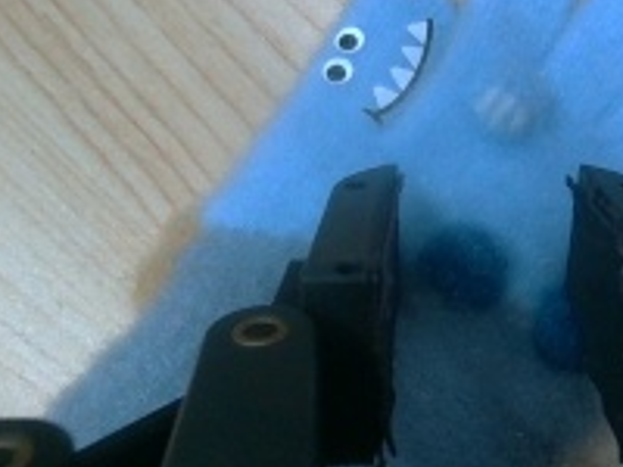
> Checking: how far is point (23, 387) from my camera right now?
Around 11.7 cm.
> Is point (362, 73) nearer the camera than point (331, 384) is? (Y/N)
N.
> Are the camera and point (119, 396) separated by more than 5 cm? (Y/N)
Y.
> depth from camera for point (605, 322)
Around 7.5 cm.
> Which one is deeper in the image, point (487, 437) or point (17, 54)?
Point (17, 54).
> dist point (362, 73) to point (17, 54)?
Around 6.9 cm.
